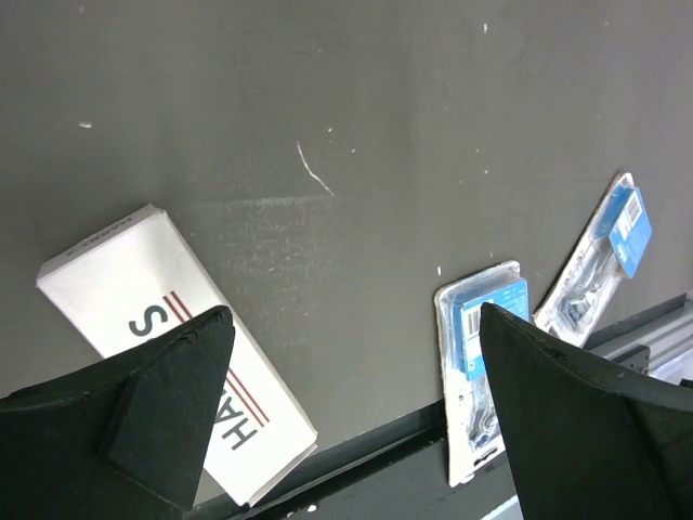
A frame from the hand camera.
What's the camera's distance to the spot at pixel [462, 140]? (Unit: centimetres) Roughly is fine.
32 centimetres.
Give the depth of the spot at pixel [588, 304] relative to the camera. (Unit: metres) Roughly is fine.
0.45 metres.
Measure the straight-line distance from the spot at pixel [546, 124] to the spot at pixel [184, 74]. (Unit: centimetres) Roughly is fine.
Approximately 31 centimetres.
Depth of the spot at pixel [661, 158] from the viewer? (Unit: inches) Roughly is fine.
Maybe 20 inches.
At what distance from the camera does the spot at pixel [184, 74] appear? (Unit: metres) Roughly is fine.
Somewhere near 0.21 metres.
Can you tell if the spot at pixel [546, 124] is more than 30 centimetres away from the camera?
Yes.
